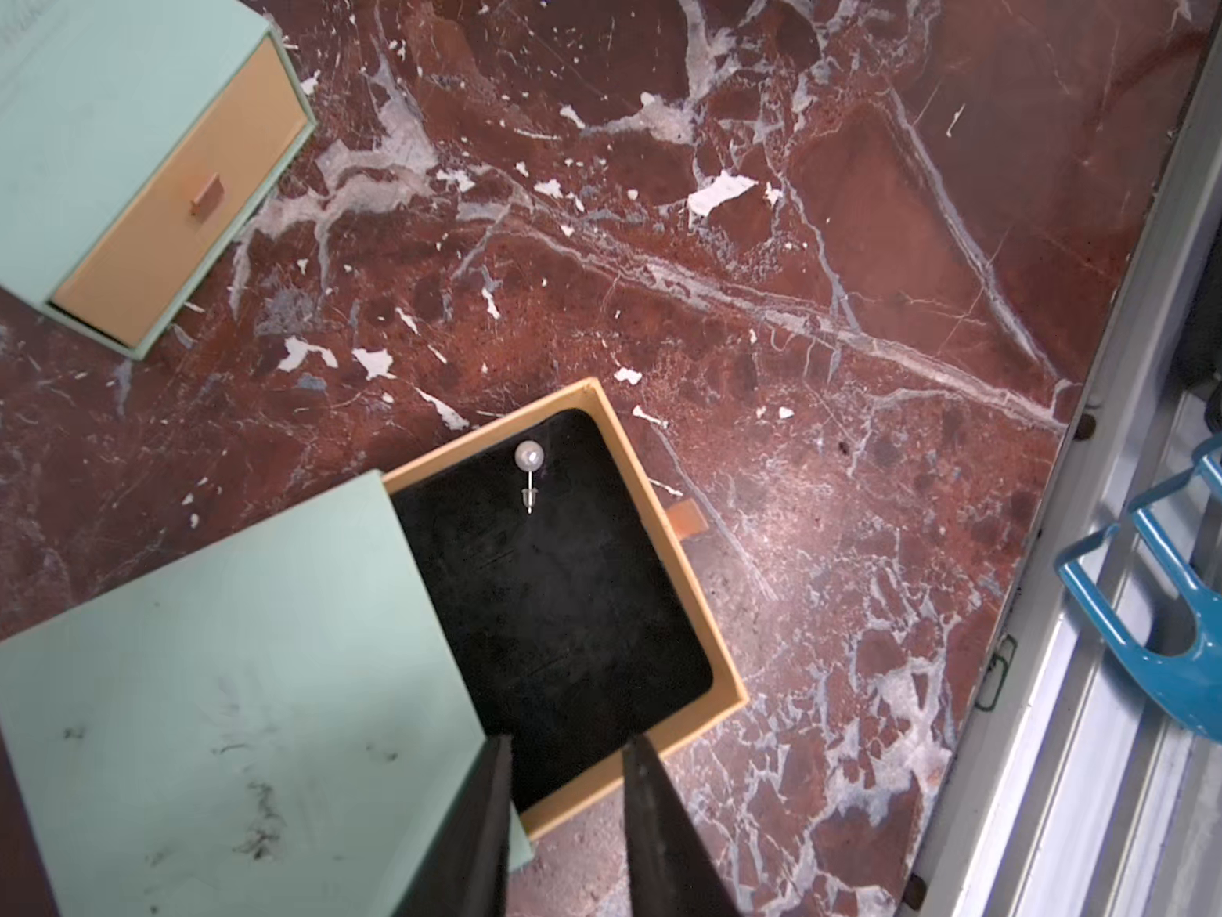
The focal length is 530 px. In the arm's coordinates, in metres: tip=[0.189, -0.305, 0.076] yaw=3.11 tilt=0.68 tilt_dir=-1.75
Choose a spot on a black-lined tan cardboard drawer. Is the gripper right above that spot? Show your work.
Black-lined tan cardboard drawer: at (552, 608)
Going straight down, the gripper lands at: (547, 710)
Offset right in the picture ≈ 0.001 m
Offset up in the picture ≈ 0.024 m
Picture right, in the arm's axes = (cos(yaw), sin(yaw)) = (cos(3.11), sin(3.11)) = (-1.000, 0.032)
Picture up, in the arm's axes = (-sin(yaw), cos(yaw)) = (-0.032, -1.000)
Move = offset right × picture right + offset up × picture up = 0.001 × (-1.000, 0.032) + 0.024 × (-0.032, -1.000) = (-0.002, -0.024) m
New position = tip + move = (0.189, -0.305) + (-0.002, -0.024) = (0.187, -0.329) m
Length of the move = √((-0.002)² + (-0.024)²) = 0.024 m
Lined up (within 0.02 m)? 0.024 ≥ 0.02, so no
